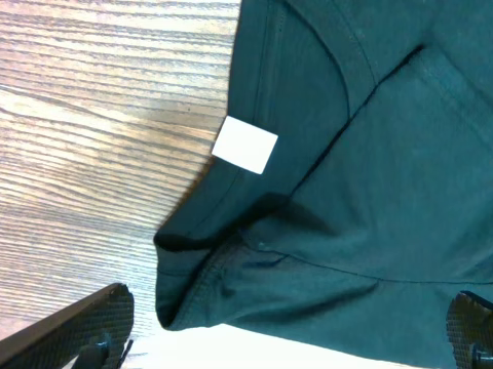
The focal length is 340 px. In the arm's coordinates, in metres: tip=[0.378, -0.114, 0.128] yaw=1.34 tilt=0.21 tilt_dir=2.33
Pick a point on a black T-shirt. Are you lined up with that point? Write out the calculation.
Black T-shirt: pixel (433, 193)
Going straight down, the gripper lands at: (268, 180)
Gap right in the image: about 0.117 m
Gap up in the image: about -0.011 m
Image right, in the arm's axes = (cos(yaw), sin(yaw)) = (cos(1.34), sin(1.34)) = (0.229, 0.973)
Image up, in the arm's axes = (-sin(yaw), cos(yaw)) = (-0.973, 0.229)
Move = gap right * image right + gap up * image up = 0.117 * (0.229, 0.973) + (-0.011) * (-0.973, 0.229) = (0.037, 0.111) m
Target = tip + move = (0.378, -0.114) + (0.037, 0.111) = (0.415, -0.003) m
Distance to move = sqrt(0.037^2 + 0.111^2) = 0.117 m
Lined up (within 0.02 m)? 0.117 >= 0.02, so no
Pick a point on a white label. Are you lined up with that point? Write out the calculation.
White label: pixel (244, 142)
Going straight down, the gripper lands at: (268, 180)
Gap right in the image: about -0.014 m
Gap up in the image: about 0.025 m
Image right, in the arm's axes = (cos(yaw), sin(yaw)) = (cos(1.34), sin(1.34)) = (0.229, 0.973)
Image up, in the arm's axes = (-sin(yaw), cos(yaw)) = (-0.973, 0.229)
Move = gap right * image right + gap up * image up = -0.014 * (0.229, 0.973) + 0.025 * (-0.973, 0.229) = (-0.028, -0.008) m
Target = tip + move = (0.378, -0.114) + (-0.028, -0.008) = (0.350, -0.122) m
Distance to move = sqrt((-0.028)^2 + (-0.008)^2) = 0.029 m
Lined up (within 0.02 m)? 0.029 >= 0.02, so no
